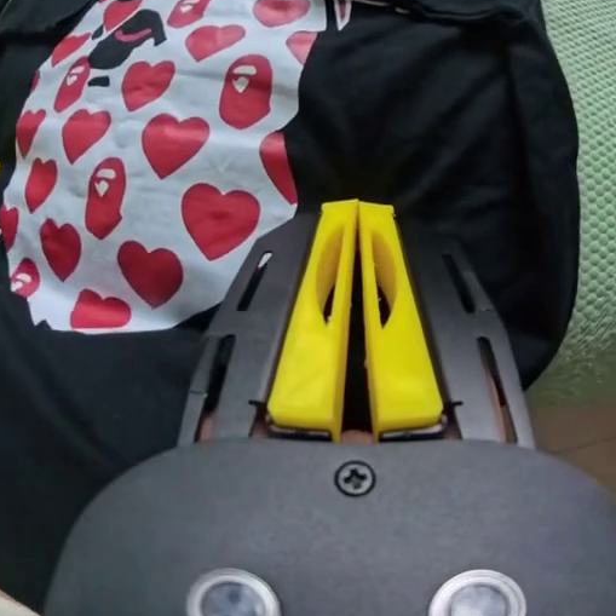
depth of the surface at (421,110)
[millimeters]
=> 141mm
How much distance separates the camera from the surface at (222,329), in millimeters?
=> 82mm
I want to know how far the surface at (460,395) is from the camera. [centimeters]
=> 6cm
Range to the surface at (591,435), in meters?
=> 0.58m
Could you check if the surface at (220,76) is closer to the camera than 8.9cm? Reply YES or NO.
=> NO
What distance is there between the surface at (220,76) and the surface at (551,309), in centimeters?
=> 21cm
